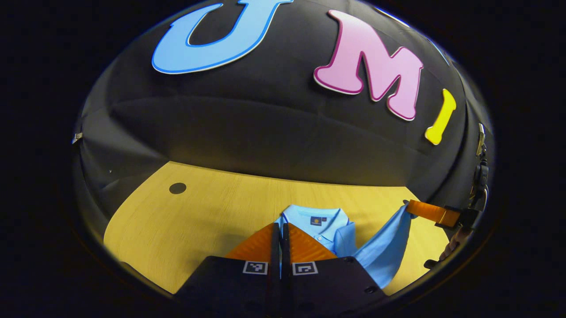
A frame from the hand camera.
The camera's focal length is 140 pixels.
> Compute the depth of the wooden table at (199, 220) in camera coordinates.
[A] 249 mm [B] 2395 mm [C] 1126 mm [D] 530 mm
A
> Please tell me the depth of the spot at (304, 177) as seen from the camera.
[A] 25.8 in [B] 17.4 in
B
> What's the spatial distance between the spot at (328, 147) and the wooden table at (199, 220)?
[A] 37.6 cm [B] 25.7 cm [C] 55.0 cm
A
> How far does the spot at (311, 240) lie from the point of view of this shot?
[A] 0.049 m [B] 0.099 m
B
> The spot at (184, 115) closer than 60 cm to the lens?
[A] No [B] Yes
B
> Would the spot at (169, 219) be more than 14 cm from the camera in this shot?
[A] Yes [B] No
A
